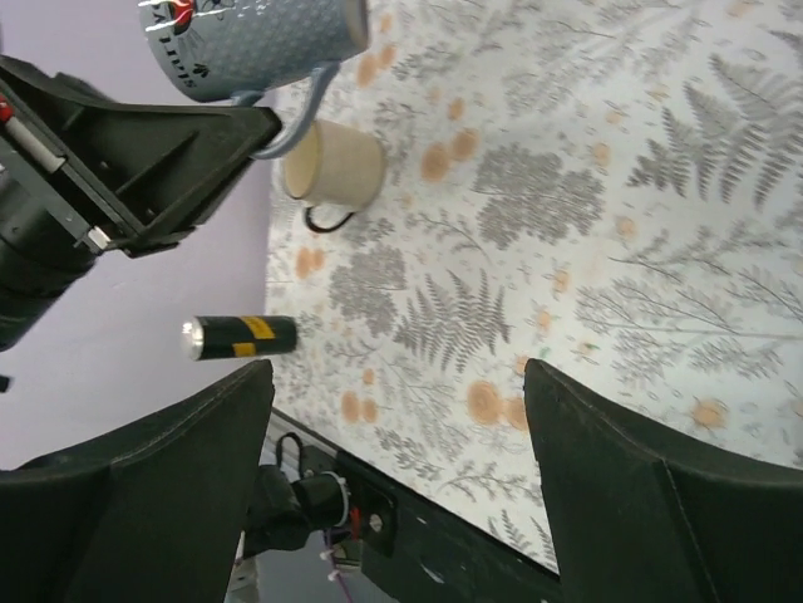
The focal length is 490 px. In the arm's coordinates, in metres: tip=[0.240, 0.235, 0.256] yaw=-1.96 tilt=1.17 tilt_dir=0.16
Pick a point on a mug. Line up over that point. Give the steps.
Mug: pixel (221, 49)
Going straight down, the gripper lands at: (706, 346)
Gap right in the picture ~ -0.103 m
Gap up in the picture ~ 0.137 m
Picture right, in the arm's axes = (cos(yaw), sin(yaw)) = (cos(-1.96), sin(-1.96)) = (-0.379, -0.925)
Picture up, in the arm's axes = (-sin(yaw), cos(yaw)) = (0.925, -0.379)
Move = gap right * picture right + gap up * picture up = -0.103 * (-0.379, -0.925) + 0.137 * (0.925, -0.379) = (0.166, 0.043) m
New position = tip + move = (0.240, 0.235) + (0.166, 0.043) = (0.406, 0.278) m
Distance to move = sqrt(0.166**2 + 0.043**2) = 0.171 m
Lined up before moving (within 0.02 m)? 0.171 >= 0.02, so no
